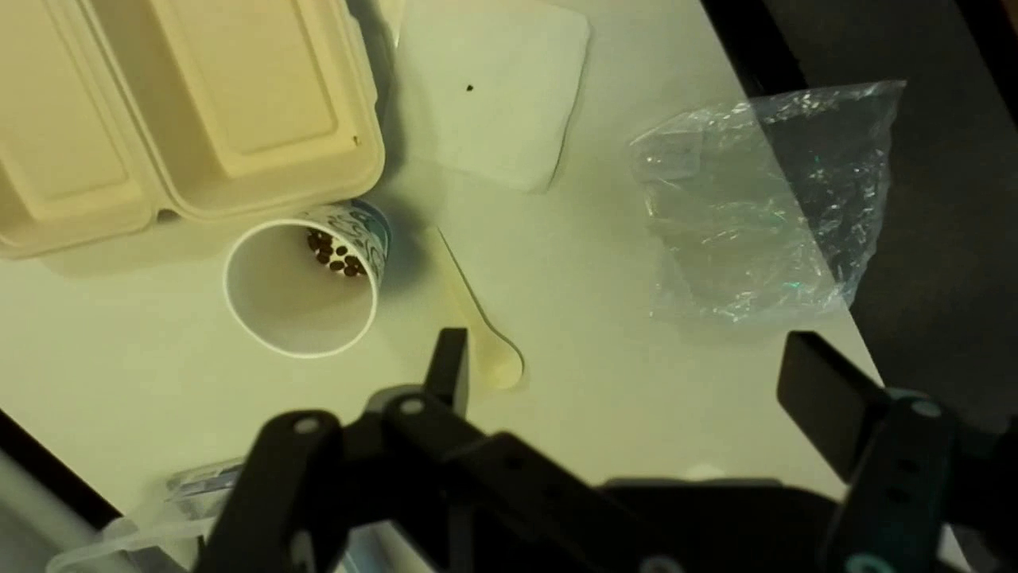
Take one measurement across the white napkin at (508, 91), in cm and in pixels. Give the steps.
Physical span: about 12.4 cm
Opposite edges: (394, 65), (573, 106)
Apparent span = sqrt((573 - 394)^2 + (106 - 65)^2) = 184 px
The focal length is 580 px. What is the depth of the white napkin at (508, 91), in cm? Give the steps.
Depth = focal length * physical span / apparent span = 580 * 12.4 / 184 = 39.1 cm
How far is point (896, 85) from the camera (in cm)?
38.7
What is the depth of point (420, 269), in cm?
45.0
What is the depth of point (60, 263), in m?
0.46
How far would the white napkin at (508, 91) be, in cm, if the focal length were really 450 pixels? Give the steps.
Depth = focal length * physical span / apparent span = 450 * 12.4 / 184 = 30.3 cm
